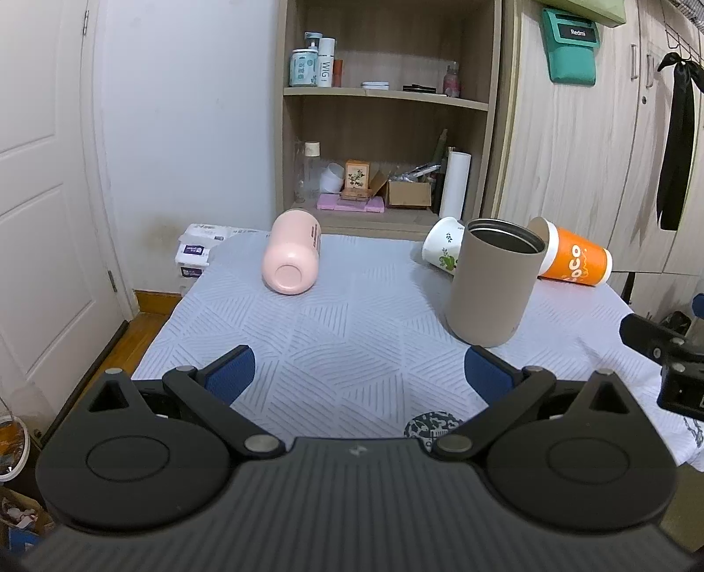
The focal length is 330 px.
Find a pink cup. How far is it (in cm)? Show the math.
Location: (293, 252)
Opposite edges: (265, 250), (319, 253)
Span in the image = sqrt((319 - 265)^2 + (253 - 250)^2) = 54 px
True span: about 5.6 cm
Distance = focal length * true span / span in the image = 330 * 5.6 / 54 = 34.2 cm
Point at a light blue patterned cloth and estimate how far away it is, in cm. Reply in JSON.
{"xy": [352, 326], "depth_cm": 30.3}
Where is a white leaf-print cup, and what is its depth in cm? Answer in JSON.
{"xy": [443, 245], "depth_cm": 37.5}
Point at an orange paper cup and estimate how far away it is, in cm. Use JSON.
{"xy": [572, 258], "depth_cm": 36.6}
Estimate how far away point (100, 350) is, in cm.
103.8
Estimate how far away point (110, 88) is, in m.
0.84
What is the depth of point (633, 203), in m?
0.64
